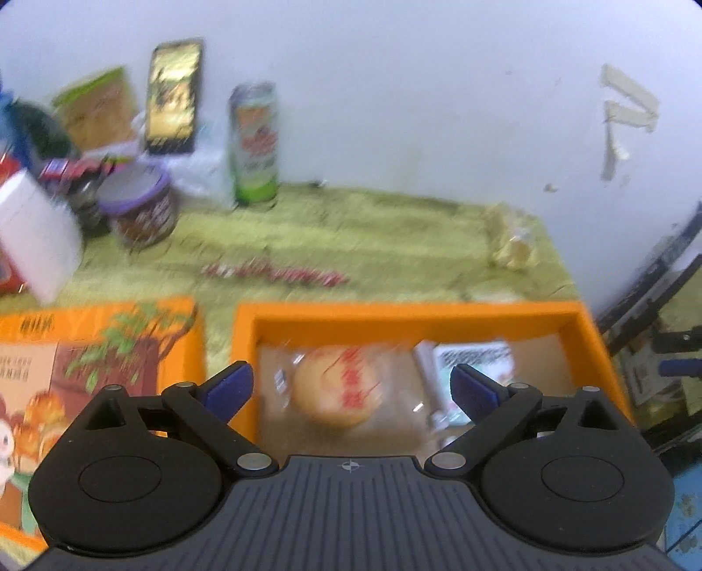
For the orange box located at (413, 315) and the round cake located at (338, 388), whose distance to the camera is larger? The orange box.
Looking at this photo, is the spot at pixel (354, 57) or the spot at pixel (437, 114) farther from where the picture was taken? The spot at pixel (437, 114).
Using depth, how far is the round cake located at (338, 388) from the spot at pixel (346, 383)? 0.8 cm.
